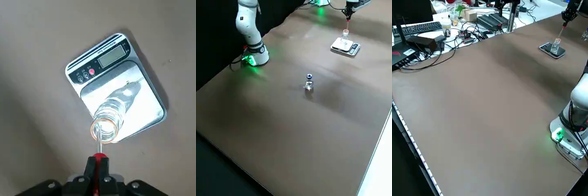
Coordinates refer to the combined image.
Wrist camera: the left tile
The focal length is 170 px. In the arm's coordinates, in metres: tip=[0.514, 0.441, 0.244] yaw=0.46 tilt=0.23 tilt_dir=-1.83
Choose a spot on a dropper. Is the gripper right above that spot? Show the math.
Dropper: pixel (97, 158)
Where the gripper would land: (112, 125)
Gap right in the image ≈ 0.001 m
Gap up in the image ≈ 0.013 m, ignoring height (the point only appears below the landing spot because of the viewpoint)
Image right, in the arm's axes = (cos(yaw), sin(yaw)) = (cos(0.46), sin(0.46)) = (0.896, 0.444)
Image up, in the arm's axes = (-sin(yaw), cos(yaw)) = (-0.444, 0.896)
Move = gap right · image right + gap up · image up = 0.001 · (0.896, 0.444) + 0.013 · (-0.444, 0.896) = (-0.005, 0.012) m
Goal = tip + move = (0.514, 0.441) + (-0.005, 0.012) = (0.509, 0.453) m
Distance to move = √((-0.005)² + 0.012²) = 0.013 m
Lined up (within 0.02 m)? 0.013 < 0.02, so yes
